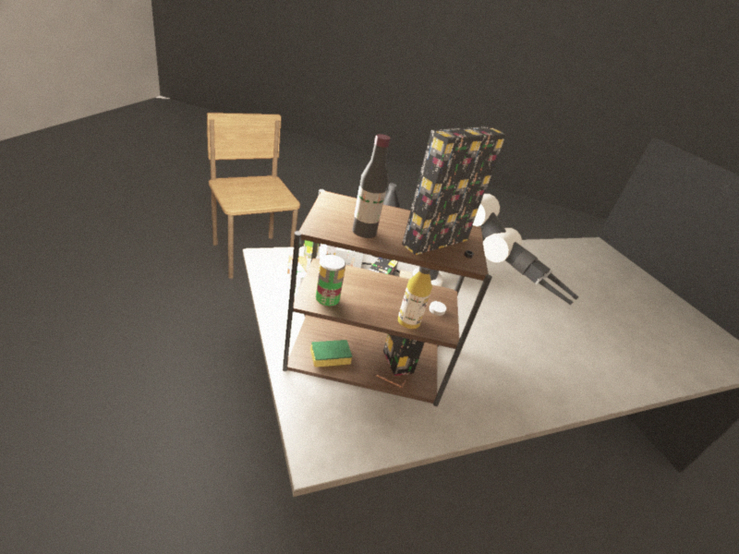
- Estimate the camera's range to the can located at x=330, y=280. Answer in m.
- About 1.086 m
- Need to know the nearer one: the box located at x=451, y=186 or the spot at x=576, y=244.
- The box located at x=451, y=186
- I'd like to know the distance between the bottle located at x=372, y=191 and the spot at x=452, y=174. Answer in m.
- About 0.173 m
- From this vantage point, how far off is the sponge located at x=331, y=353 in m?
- About 1.263 m
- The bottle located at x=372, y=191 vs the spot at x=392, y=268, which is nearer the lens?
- The bottle located at x=372, y=191
